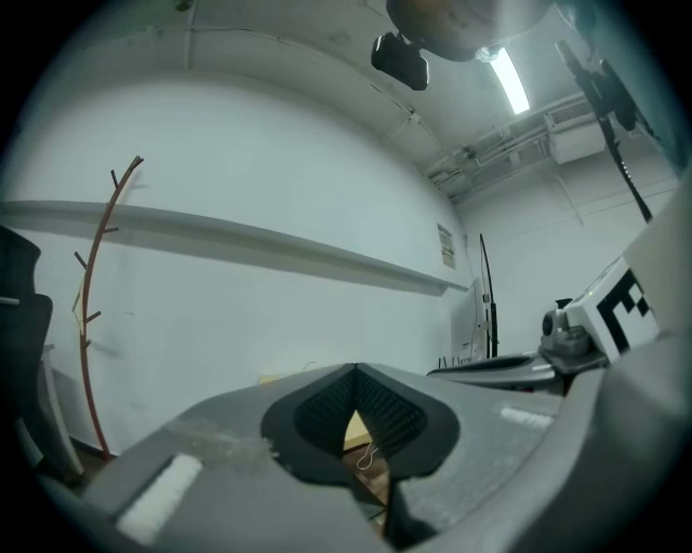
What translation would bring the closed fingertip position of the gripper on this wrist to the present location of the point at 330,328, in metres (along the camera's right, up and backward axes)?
(-0.119, -0.261, -0.884)

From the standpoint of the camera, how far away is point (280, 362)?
795 millimetres

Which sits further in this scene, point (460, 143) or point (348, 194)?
point (460, 143)

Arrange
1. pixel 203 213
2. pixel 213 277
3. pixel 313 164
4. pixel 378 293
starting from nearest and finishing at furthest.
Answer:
1. pixel 203 213
2. pixel 213 277
3. pixel 313 164
4. pixel 378 293

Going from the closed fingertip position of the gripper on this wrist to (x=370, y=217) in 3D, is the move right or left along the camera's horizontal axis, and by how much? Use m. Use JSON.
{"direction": "right", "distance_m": 0.156}

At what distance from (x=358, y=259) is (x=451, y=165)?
208.2cm

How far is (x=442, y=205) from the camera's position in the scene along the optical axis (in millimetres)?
2088

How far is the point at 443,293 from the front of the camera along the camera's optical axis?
1.880 m

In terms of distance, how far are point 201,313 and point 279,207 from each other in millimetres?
671

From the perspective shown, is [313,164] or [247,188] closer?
[247,188]

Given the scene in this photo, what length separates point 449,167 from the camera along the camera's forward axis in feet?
5.962

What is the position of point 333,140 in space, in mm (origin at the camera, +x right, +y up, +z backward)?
(-122, 1156, -1122)

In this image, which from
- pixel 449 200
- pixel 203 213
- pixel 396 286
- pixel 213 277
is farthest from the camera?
pixel 449 200

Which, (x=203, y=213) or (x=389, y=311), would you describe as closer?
(x=203, y=213)

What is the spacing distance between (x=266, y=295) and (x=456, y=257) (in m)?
2.249

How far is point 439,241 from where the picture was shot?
1742 mm

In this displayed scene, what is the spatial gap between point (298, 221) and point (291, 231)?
78mm

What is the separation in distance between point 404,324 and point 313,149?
1.589m

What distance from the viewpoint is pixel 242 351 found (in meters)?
0.705

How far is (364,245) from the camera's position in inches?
42.09

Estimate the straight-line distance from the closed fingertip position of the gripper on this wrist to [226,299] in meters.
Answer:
0.869

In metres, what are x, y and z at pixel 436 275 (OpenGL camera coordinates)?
(0.894, 0.030, -1.540)

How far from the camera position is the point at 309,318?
3.077 ft

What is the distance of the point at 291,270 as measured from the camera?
930 millimetres

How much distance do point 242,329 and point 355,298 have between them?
0.726 meters

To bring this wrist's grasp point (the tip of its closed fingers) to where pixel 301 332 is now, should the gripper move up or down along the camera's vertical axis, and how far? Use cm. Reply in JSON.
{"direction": "down", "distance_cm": 25.4}

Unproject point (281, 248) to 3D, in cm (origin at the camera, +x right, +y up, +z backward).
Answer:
(-39.3, 17.8, -91.8)
